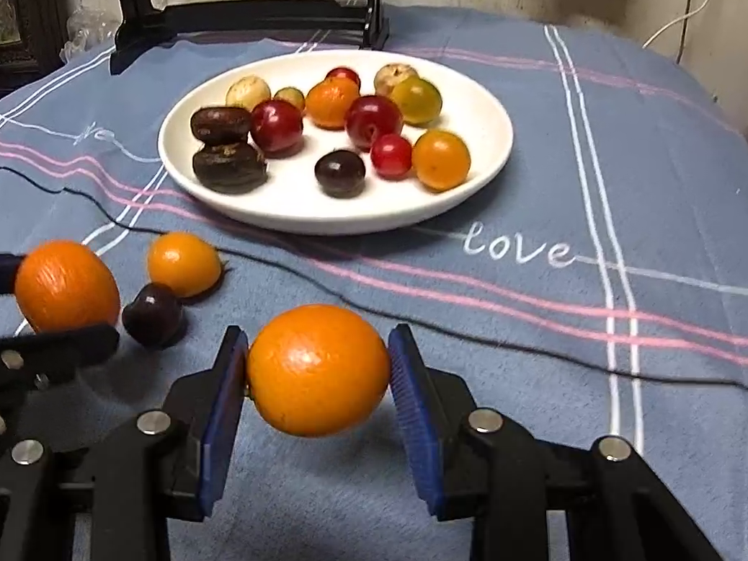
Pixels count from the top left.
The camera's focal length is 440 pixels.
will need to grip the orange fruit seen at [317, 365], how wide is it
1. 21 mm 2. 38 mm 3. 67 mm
2

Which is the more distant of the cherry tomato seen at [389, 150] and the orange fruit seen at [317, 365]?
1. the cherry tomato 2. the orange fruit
1

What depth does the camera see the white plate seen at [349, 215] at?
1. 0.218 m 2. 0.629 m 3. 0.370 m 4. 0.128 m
1

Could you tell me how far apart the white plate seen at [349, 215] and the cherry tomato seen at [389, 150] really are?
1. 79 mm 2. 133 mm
1

